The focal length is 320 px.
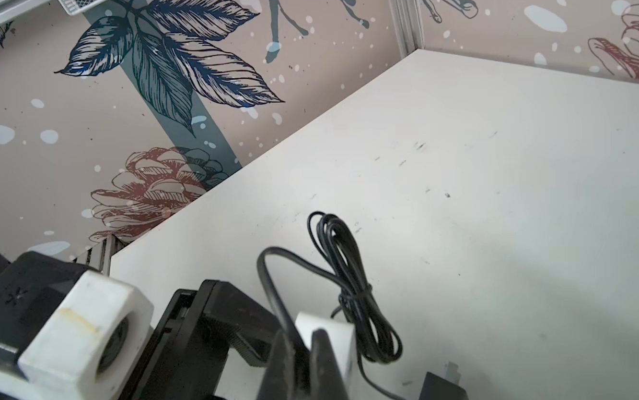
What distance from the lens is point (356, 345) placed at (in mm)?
156

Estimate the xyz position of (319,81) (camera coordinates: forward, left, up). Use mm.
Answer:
(668, 2, 238)

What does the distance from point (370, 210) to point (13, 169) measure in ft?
1.84

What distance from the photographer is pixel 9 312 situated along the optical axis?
100 mm

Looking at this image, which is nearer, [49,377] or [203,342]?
[49,377]

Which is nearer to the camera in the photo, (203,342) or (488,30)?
(203,342)

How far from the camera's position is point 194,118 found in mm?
583

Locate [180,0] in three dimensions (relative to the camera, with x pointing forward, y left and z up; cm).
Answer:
(49.1, 22.9, 30.8)

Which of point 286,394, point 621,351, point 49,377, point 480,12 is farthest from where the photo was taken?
point 480,12

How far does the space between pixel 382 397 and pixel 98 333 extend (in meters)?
0.23

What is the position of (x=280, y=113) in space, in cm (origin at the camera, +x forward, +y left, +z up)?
(65.8, 8.3, 17.2)

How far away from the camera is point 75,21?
441 millimetres

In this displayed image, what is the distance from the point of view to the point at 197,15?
0.51m

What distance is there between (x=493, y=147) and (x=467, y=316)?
0.21 m

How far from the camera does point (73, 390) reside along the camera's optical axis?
0.321ft

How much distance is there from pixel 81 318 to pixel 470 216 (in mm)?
344

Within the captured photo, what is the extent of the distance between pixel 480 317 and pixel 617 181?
0.610 ft

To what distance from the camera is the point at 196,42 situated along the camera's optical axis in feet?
1.73

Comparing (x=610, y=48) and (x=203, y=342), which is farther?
(x=610, y=48)

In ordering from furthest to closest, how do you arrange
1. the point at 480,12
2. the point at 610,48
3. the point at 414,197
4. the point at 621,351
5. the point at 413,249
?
the point at 480,12 → the point at 610,48 → the point at 414,197 → the point at 413,249 → the point at 621,351

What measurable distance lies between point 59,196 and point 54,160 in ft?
0.21

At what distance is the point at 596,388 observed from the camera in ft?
0.77

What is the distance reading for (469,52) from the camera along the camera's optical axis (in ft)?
2.02
